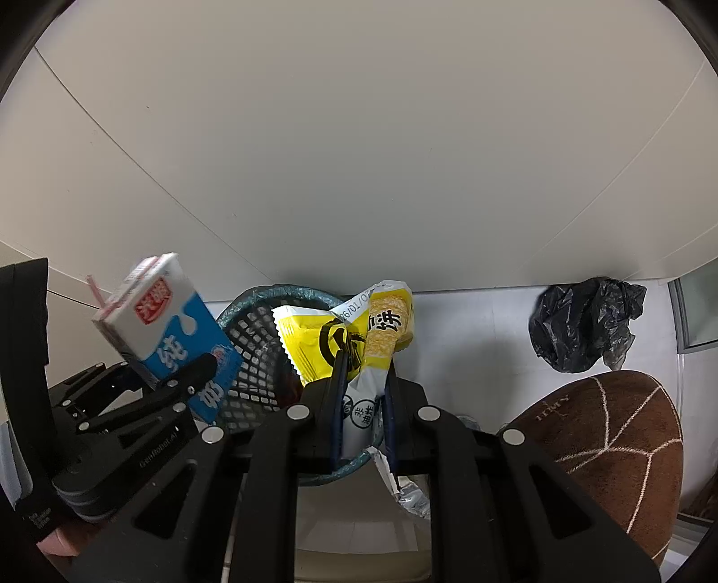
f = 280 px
(1) Range to the surface at 313,454? No need to be exact. Write numbers in words.
Solution: sixty-three millimetres
(2) Do you think the yellow snack wrapper at 314,341 or the basket at 251,332 is closer to the camera?
Solution: the yellow snack wrapper
(3) How far does the camera sit from the crumpled black plastic bag at 584,328? No need to be exact. Write numbers in words.
Solution: four hundred sixty-three millimetres
(4) Tell me how far into the scene the carton at 166,332 sits, measured from the camera. No need to be exact. Write numbers in words.
Solution: one hundred thirty-seven millimetres
(5) what is distance between the crumpled black plastic bag at 584,328 and the carton at 166,332
No need to be exact. Write numbers in words.
Solution: six hundred eighty-five millimetres
(6) Which is farther out, the surface at 462,215 or the surface at 200,157?
Solution: the surface at 462,215
